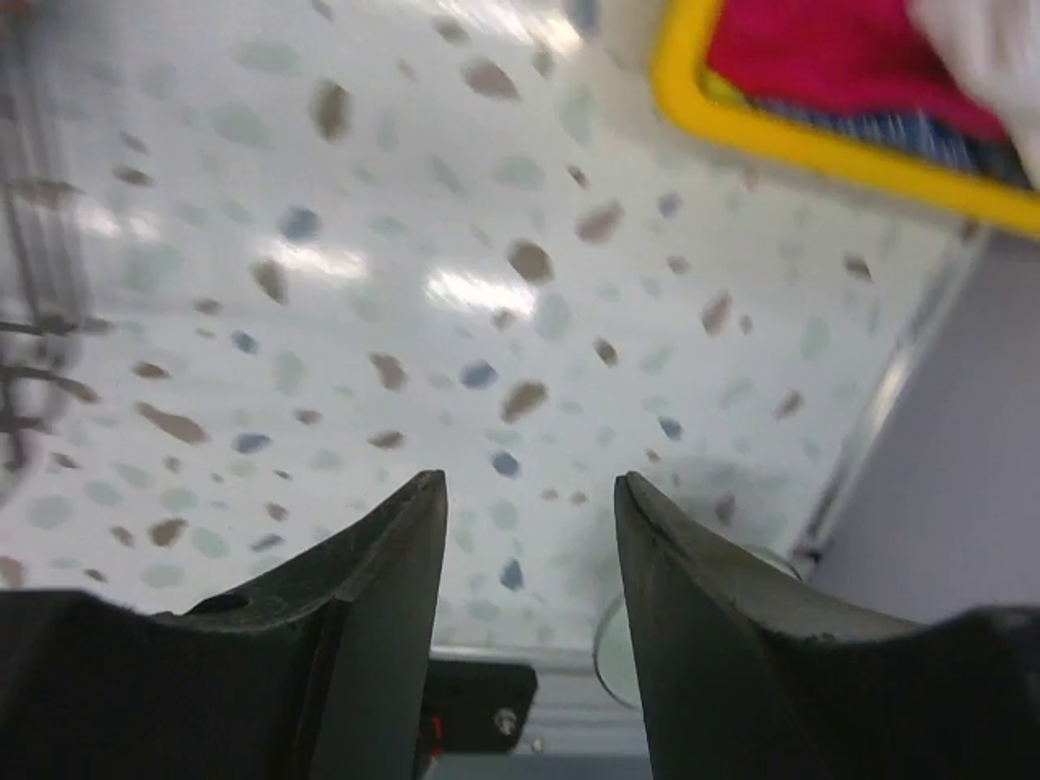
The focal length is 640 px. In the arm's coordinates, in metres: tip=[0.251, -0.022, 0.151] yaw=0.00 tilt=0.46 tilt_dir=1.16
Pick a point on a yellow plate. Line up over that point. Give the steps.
Yellow plate: pixel (745, 129)
Spot straight below the gripper: (465, 294)
Error right in the picture ≈ 0.088 m
Error up in the picture ≈ 0.070 m
Picture right, in the arm's axes = (cos(yaw), sin(yaw)) = (cos(0.00), sin(0.00)) = (1.000, 0.000)
Picture up, in the arm's axes = (-sin(yaw), cos(yaw)) = (0.000, 1.000)
Move = error right × picture right + error up × picture up = 0.088 × (1.000, 0.000) + 0.070 × (0.000, 1.000) = (0.088, 0.070) m
New position = tip + move = (0.251, -0.022) + (0.088, 0.070) = (0.339, 0.048) m
Distance to move = √(0.088² + 0.070²) = 0.112 m
Lined up before moving (within 0.02 m)? 0.112 ≥ 0.02, so no
